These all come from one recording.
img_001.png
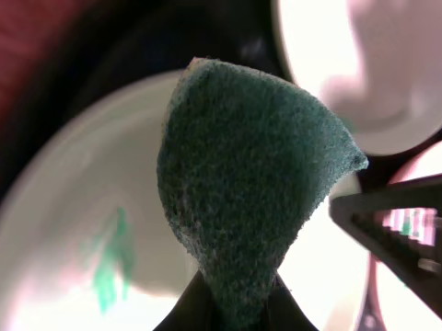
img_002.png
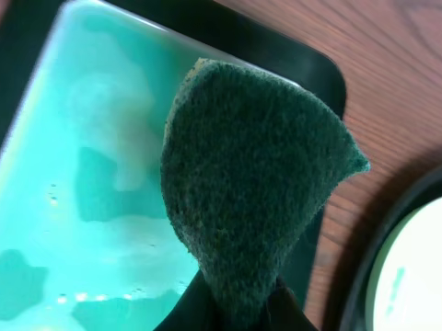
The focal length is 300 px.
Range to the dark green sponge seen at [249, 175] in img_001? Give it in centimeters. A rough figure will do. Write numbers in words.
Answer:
Seven centimetres.
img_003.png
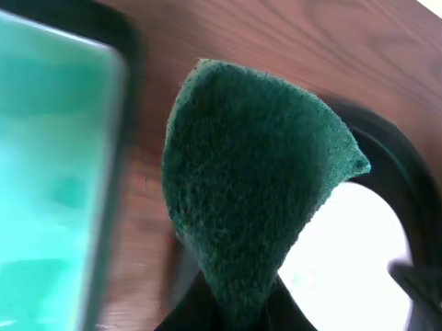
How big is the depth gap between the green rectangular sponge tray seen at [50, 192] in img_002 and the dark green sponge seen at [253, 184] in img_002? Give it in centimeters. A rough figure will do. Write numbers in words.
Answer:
Ten centimetres.
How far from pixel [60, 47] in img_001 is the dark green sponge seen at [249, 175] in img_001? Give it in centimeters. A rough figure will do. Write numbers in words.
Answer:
Ten centimetres.
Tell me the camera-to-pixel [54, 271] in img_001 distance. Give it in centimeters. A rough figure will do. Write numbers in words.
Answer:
Thirteen centimetres.
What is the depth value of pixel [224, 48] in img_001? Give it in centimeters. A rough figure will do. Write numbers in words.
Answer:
Fifteen centimetres.
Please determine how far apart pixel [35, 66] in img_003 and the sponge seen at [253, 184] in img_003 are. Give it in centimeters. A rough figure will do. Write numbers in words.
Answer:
Eighteen centimetres.
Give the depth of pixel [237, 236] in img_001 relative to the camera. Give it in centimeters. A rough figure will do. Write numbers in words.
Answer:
Seven centimetres.
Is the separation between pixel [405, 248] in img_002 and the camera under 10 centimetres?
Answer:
No.
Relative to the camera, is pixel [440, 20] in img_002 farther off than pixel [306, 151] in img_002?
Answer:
Yes.
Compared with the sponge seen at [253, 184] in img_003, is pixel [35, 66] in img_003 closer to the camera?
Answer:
No.
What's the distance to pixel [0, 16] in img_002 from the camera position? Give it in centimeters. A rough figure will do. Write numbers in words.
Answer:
Eighteen centimetres.
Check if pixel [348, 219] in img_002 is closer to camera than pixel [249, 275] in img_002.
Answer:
No.
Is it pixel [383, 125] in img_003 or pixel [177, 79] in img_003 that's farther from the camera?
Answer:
Pixel [383, 125] in img_003.
